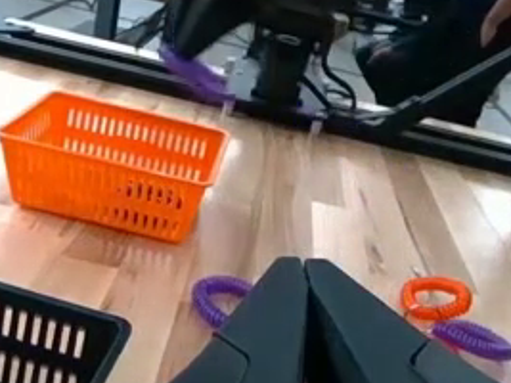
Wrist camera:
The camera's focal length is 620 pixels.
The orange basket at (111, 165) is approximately 14.2 centimeters in width.
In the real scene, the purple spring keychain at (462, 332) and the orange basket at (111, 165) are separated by 25.6 centimeters, point to point.
